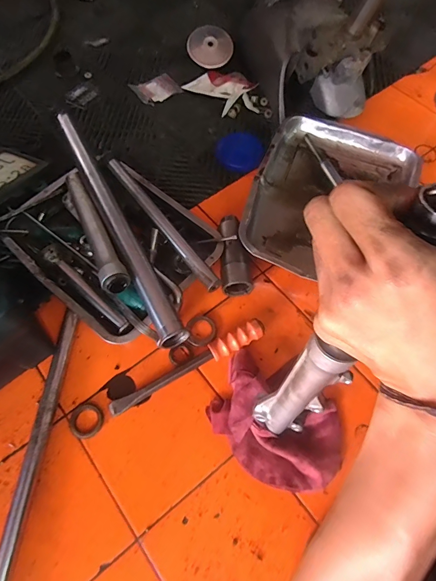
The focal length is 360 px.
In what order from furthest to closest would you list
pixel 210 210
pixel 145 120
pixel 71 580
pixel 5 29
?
pixel 5 29 > pixel 145 120 > pixel 210 210 > pixel 71 580

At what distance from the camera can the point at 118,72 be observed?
2.947 feet

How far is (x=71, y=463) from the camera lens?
52.2cm

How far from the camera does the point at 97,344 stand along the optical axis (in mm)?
607

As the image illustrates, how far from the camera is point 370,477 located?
19.9 cm

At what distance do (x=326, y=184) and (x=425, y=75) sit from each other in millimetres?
462

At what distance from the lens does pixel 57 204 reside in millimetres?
716

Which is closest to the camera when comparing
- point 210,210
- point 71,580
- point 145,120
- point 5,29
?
point 71,580

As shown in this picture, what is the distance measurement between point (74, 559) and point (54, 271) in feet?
1.383

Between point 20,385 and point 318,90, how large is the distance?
0.805 meters

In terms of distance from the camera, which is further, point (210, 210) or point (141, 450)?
point (210, 210)

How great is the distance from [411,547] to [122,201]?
2.179ft

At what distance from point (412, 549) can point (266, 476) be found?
36.4 cm

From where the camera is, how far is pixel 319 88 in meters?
0.770

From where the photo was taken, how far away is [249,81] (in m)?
0.849

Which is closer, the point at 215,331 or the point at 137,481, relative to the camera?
the point at 137,481

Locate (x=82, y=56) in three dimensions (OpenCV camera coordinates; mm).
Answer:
(-343, -595, 922)

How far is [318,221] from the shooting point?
0.627ft

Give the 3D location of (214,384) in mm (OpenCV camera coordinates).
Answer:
(-6, 148, 573)

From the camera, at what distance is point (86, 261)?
637 mm

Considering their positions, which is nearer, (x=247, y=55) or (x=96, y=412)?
(x=96, y=412)

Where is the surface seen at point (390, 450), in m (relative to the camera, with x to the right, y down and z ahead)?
(0.093, 0.086, 0.196)

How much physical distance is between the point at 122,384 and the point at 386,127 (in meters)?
0.798
